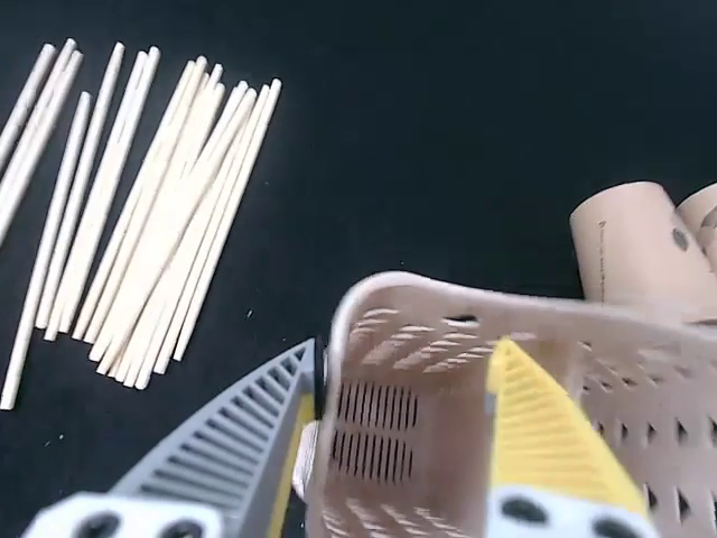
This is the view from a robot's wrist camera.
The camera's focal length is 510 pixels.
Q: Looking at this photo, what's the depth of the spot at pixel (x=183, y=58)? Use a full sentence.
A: The spot at pixel (x=183, y=58) is at a depth of 336 millimetres.
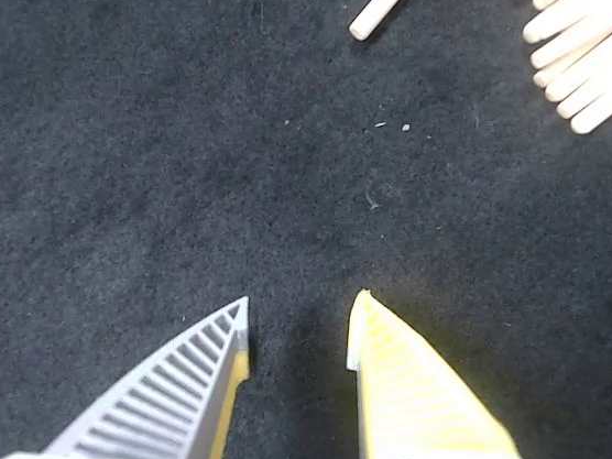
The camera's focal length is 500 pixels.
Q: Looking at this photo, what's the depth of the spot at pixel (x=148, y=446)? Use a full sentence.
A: The spot at pixel (x=148, y=446) is at a depth of 78 millimetres.
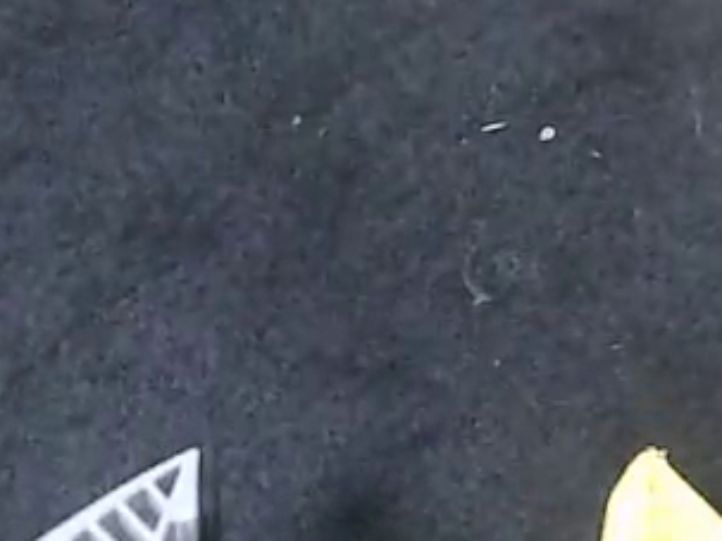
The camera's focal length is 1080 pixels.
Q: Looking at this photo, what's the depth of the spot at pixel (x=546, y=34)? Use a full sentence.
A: The spot at pixel (x=546, y=34) is at a depth of 153 millimetres.
